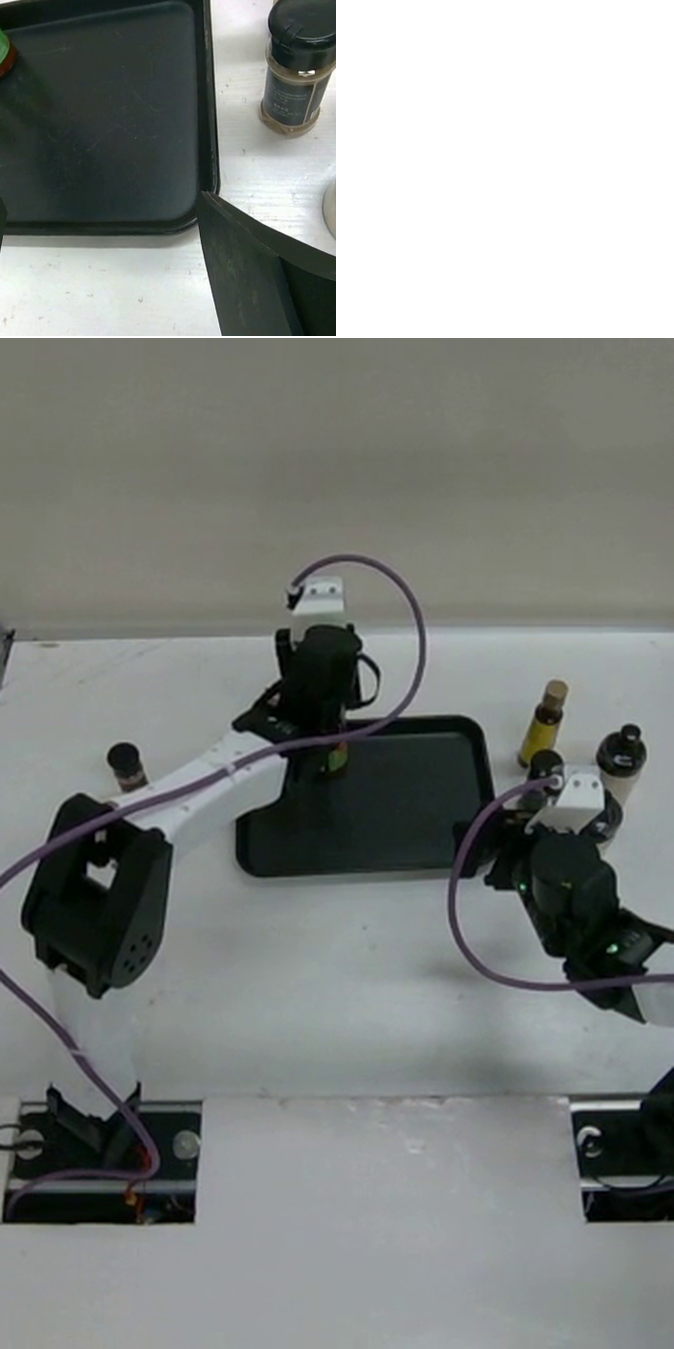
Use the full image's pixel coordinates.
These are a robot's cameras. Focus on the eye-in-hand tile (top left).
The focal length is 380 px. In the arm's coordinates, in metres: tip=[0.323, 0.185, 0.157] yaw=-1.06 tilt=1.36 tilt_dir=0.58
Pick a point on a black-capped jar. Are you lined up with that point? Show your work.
Black-capped jar: at (306, 54)
Going straight down, the gripper lands at: (166, 267)
Offset right in the image ≈ 0.099 m
Offset up in the image ≈ 0.083 m
Image right, in the arm's axes = (cos(yaw), sin(yaw)) = (cos(-1.06), sin(-1.06)) = (0.489, -0.872)
Image up, in the arm's axes = (-sin(yaw), cos(yaw)) = (0.872, 0.489)
Move = offset right × image right + offset up × image up = 0.099 × (0.489, -0.872) + 0.083 × (0.872, 0.489) = (0.121, -0.046) m
New position = tip + move = (0.323, 0.185) + (0.121, -0.046) = (0.444, 0.139) m
Distance to move = √(0.121² + (-0.046)²) = 0.129 m
Lined up (within 0.02 m)? 0.129 ≥ 0.02, so no
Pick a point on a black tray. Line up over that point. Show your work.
Black tray: at (93, 112)
Going straight down, the gripper lands at: (166, 267)
Offset right in the image ≈ -0.052 m
Offset up in the image ≈ 0.135 m
Image right, in the arm's axes = (cos(yaw), sin(yaw)) = (cos(-1.06), sin(-1.06)) = (0.489, -0.872)
Image up, in the arm's axes = (-sin(yaw), cos(yaw)) = (0.872, 0.489)
Move = offset right × image right + offset up × image up = -0.052 × (0.489, -0.872) + 0.135 × (0.872, 0.489) = (0.092, 0.111) m
New position = tip + move = (0.323, 0.185) + (0.092, 0.111) = (0.415, 0.296) m
Distance to move = √(0.092² + 0.111²) = 0.144 m
Lined up to begin with (within 0.02 m)? 0.144 ≥ 0.02, so no
